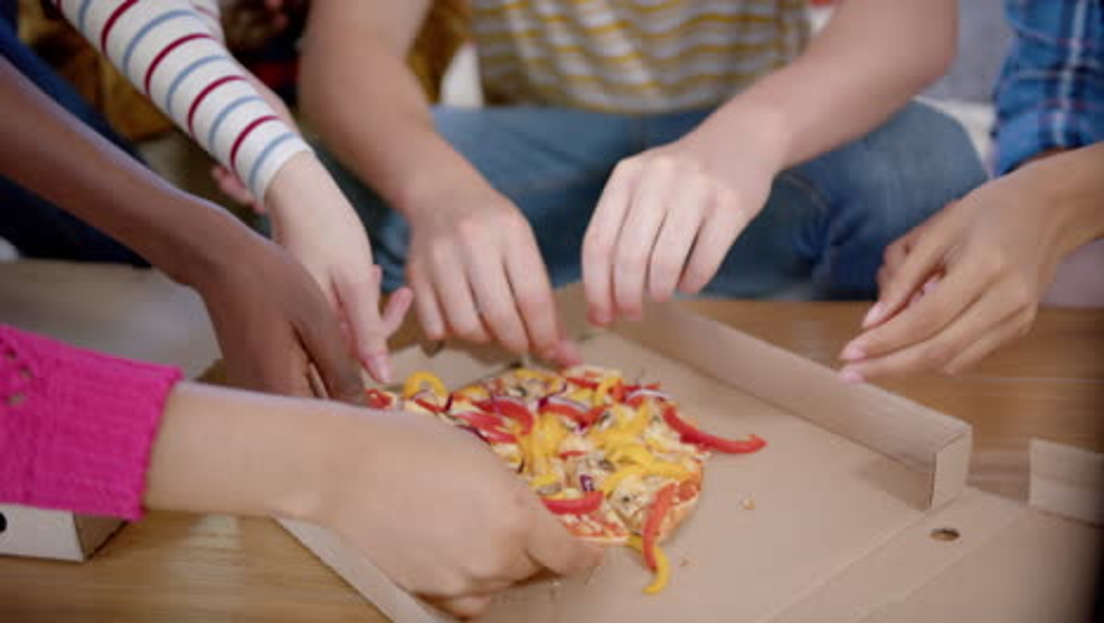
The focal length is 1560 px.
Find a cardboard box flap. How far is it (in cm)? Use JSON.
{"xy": [815, 395], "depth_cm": 102.5}
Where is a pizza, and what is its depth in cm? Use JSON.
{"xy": [583, 447], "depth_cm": 101.4}
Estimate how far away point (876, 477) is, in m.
0.97
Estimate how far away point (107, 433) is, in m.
0.76
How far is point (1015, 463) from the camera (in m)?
0.99
